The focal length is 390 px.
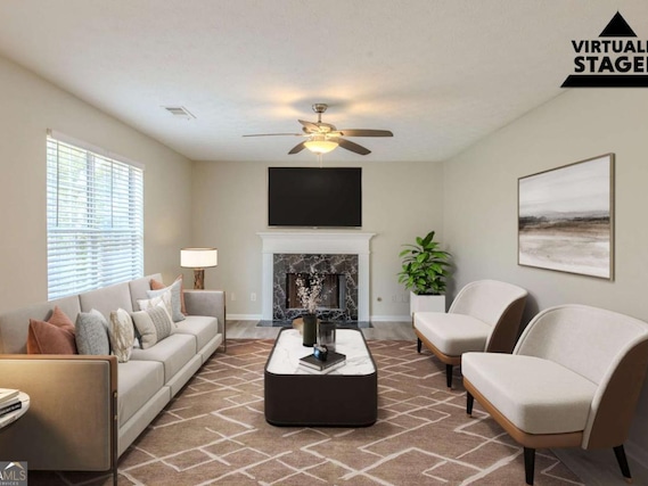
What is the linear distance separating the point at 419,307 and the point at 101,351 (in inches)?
165

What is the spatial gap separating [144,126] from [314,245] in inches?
120

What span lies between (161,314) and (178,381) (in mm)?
688

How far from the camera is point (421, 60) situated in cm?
263

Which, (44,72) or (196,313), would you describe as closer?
(44,72)

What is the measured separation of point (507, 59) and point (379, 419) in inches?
108

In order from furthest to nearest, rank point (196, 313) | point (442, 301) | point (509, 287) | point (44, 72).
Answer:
point (442, 301) > point (196, 313) > point (509, 287) > point (44, 72)

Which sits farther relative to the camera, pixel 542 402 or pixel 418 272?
pixel 418 272

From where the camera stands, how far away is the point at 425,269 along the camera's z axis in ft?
18.8

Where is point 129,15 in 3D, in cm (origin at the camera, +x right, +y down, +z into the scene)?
(-106, -124, 208)

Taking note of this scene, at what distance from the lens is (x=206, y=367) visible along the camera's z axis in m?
4.12

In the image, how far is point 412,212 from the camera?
6.38 meters

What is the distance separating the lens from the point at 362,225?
6.36 metres

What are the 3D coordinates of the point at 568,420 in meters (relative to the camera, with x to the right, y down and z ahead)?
(1.38, 1.00, 2.20)

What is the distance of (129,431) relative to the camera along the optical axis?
2390mm

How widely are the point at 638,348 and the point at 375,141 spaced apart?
11.5ft

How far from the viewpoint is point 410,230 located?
6383mm

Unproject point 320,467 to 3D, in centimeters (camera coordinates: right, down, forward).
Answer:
(-2, 138, 237)

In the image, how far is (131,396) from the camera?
2.46m

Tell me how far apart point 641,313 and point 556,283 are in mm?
882

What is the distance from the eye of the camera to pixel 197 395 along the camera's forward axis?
3400 millimetres

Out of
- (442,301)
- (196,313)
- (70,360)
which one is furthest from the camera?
(442,301)

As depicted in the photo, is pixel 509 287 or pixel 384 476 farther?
pixel 509 287
